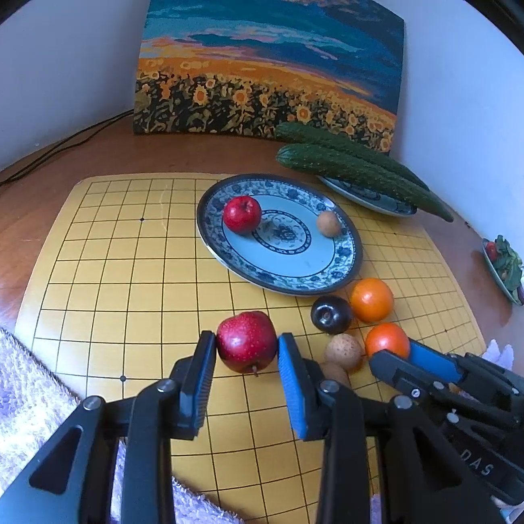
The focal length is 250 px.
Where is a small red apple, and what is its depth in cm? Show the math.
Location: (241, 214)
Endpoints: (228, 201), (256, 228)
Size in the image = sqrt((256 - 228)^2 + (228 - 201)^2) = 39 px
Physical size: about 3.0 cm
Depth = focal length * physical size / size in the image = 250 * 3.0 / 39 = 19.2 cm
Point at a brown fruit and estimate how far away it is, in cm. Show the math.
Location: (327, 223)
Endpoints: (322, 211), (334, 237)
Size in the image = sqrt((334 - 322)^2 + (237 - 211)^2) = 29 px
Physical size: about 2.5 cm
Depth = focal length * physical size / size in the image = 250 * 2.5 / 29 = 21.6 cm
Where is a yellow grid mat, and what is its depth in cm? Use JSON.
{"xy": [126, 283], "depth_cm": 15.9}
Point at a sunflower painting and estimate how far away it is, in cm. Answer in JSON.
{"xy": [263, 80], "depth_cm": 30.0}
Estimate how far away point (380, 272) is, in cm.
21.5
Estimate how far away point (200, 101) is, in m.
0.305
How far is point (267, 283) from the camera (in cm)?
16.4
